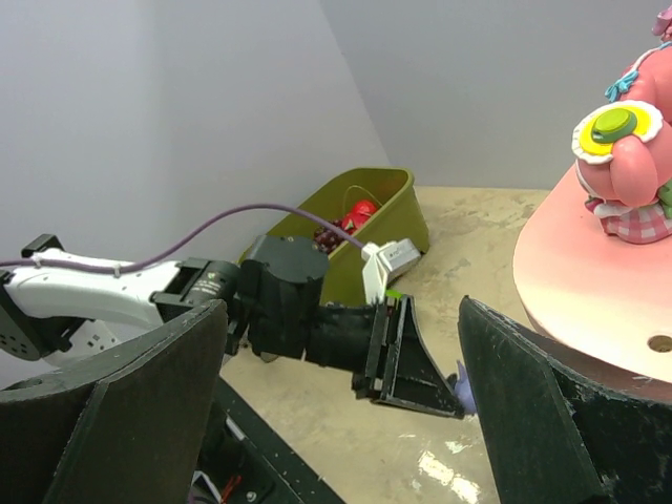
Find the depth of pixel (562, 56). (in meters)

0.672 meters

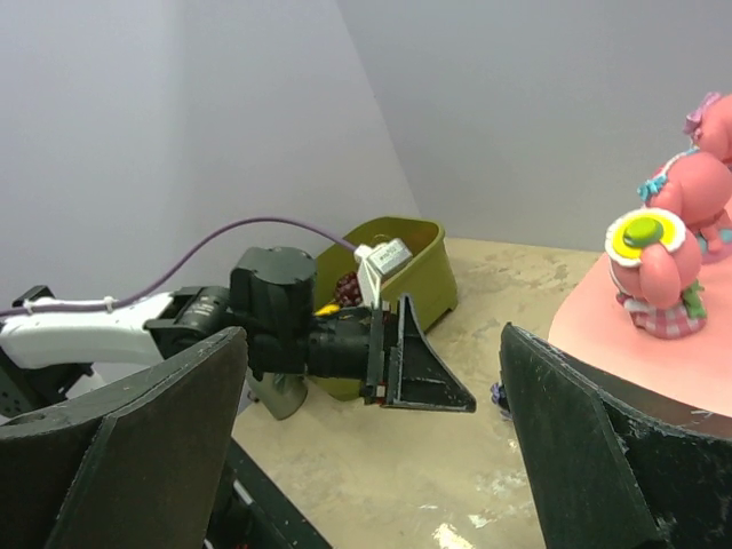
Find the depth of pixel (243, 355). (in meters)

0.148 meters

